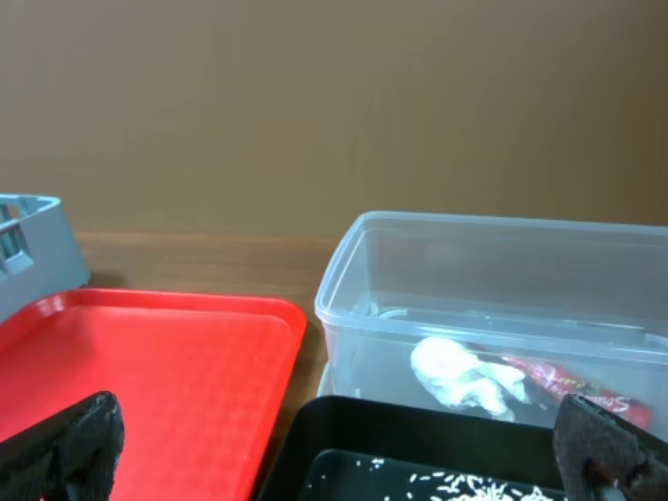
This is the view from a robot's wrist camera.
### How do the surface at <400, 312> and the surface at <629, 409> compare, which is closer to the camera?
The surface at <629, 409>.

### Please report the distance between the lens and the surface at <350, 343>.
About 28 cm.

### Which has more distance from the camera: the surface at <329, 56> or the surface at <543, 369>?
The surface at <329, 56>.

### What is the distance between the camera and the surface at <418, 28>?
About 51 cm.

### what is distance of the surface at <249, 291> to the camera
About 51 cm.

